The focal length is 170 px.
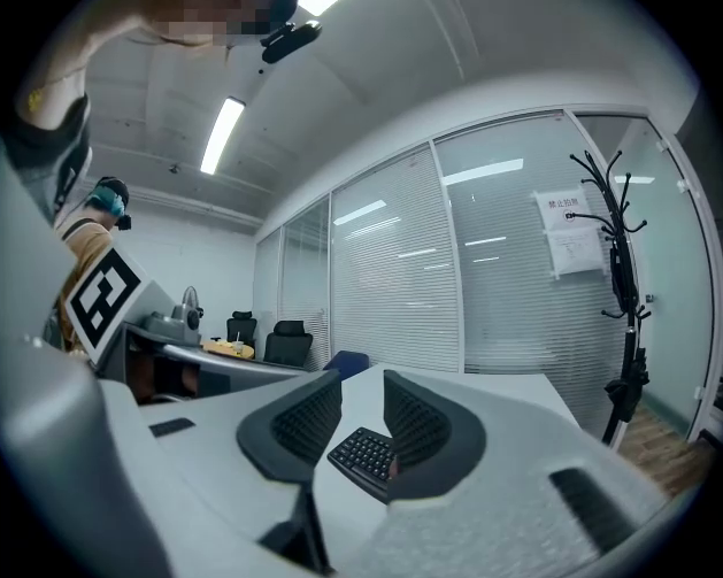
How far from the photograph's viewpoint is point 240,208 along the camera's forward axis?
2803 millimetres

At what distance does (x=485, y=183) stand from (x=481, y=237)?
1.147 feet

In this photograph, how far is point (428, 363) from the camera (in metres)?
0.96

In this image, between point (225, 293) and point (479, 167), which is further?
point (225, 293)

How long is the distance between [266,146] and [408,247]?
9.213 ft

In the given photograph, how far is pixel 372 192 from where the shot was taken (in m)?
1.32

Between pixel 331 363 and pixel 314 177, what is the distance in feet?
6.89

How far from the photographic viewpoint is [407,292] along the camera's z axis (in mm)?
1086

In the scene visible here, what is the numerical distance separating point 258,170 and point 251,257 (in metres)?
1.66

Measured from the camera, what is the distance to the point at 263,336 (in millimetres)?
2485

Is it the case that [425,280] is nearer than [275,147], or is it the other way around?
[425,280]

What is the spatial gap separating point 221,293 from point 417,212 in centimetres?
320.6

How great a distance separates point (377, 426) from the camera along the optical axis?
465 mm

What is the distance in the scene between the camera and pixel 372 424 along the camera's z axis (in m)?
0.48

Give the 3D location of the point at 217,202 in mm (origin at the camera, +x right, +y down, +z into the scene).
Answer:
(-2696, -1591, 2446)

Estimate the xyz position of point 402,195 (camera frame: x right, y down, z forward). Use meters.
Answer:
(0.303, -0.682, 1.143)

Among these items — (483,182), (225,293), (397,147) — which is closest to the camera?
(483,182)

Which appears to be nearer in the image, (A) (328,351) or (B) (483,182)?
(B) (483,182)

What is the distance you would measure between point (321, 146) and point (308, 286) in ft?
6.28

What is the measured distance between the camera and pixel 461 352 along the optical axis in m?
0.83

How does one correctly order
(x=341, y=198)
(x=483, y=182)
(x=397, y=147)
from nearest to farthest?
(x=483, y=182), (x=397, y=147), (x=341, y=198)

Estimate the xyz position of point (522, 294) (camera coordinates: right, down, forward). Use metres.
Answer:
(0.808, 0.035, 0.674)

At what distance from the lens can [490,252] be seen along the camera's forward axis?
78.8 cm
